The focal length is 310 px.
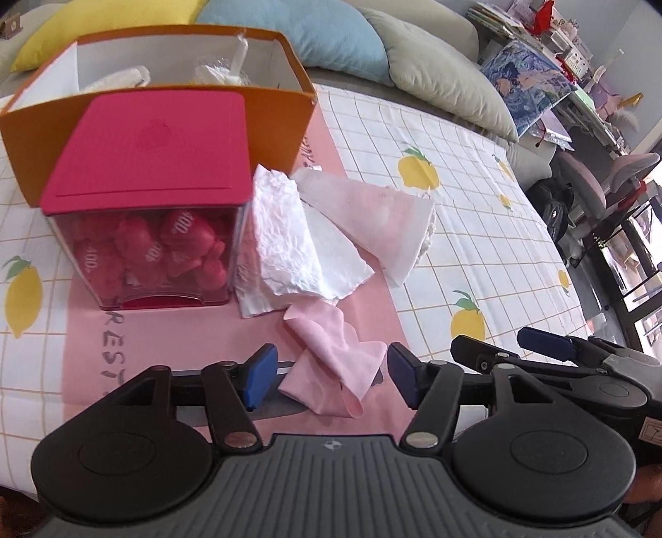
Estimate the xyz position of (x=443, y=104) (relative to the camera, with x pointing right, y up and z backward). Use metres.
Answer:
(0.251, 0.389, -0.589)

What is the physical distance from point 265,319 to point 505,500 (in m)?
0.215

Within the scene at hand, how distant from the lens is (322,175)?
29.4 cm

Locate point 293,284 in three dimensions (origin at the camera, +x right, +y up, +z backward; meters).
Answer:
(-0.027, -0.006, -0.214)

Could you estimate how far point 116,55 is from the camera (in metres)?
0.244

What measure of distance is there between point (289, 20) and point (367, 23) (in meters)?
0.240

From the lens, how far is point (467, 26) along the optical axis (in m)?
0.974

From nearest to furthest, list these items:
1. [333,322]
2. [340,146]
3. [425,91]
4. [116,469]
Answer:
1. [116,469]
2. [333,322]
3. [340,146]
4. [425,91]

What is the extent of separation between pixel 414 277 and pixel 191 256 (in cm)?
22.3

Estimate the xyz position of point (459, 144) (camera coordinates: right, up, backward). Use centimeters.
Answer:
(25.8, 26.9, -55.0)

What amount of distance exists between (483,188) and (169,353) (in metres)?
0.529

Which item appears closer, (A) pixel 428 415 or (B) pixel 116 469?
(B) pixel 116 469

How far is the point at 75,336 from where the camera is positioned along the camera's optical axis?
0.554 feet

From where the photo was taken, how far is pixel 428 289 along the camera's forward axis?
314 mm

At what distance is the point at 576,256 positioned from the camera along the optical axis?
1309 mm

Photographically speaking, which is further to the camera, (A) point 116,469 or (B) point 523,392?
(B) point 523,392

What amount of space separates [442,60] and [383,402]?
71.8 cm

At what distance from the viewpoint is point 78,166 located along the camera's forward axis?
4.51 inches

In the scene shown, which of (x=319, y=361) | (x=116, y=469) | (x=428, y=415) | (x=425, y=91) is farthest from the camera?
(x=425, y=91)

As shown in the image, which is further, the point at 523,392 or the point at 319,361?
the point at 319,361

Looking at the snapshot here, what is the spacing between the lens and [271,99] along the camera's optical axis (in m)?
0.207

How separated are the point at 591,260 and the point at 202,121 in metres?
2.255

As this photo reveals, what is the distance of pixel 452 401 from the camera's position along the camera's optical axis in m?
0.075
